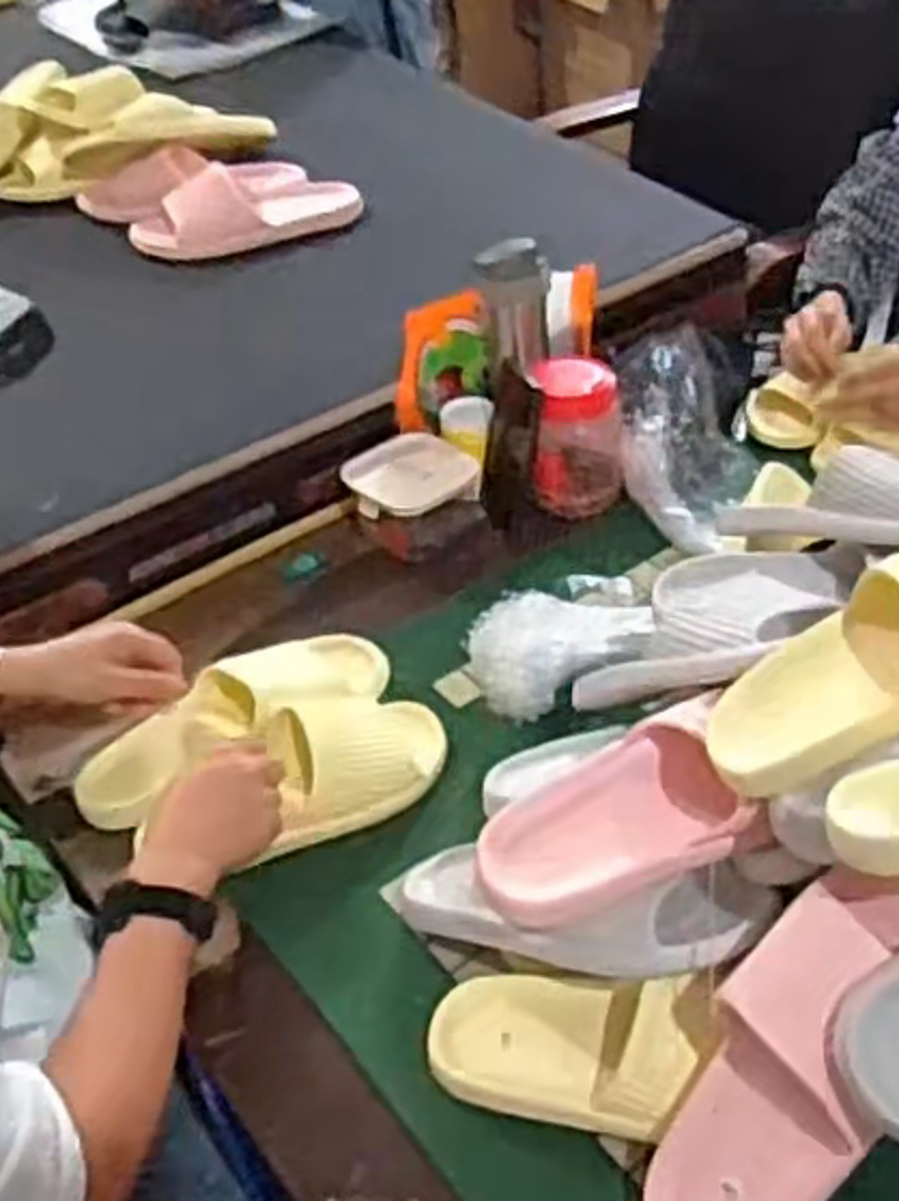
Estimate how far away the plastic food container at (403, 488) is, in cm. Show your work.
Endpoints: (361, 524), (481, 464)
Real span ~ 12.8 cm
Apparent span = sqrt((481 - 361)**2 + (524 - 464)**2) = 134 px
Focal length ~ 1290 px
Distance = focal length * real span / apparent span = 1290 * 12.8 / 134 = 123.2 cm
